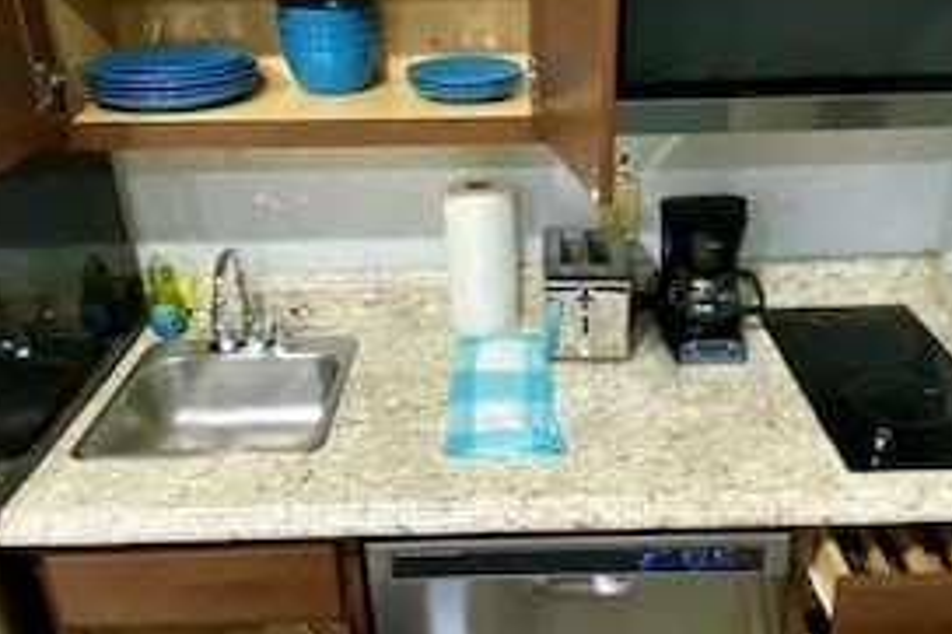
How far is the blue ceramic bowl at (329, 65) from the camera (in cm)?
132.0
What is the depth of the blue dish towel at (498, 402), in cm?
135.1
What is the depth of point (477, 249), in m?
1.50
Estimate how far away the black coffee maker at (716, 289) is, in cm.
147.4
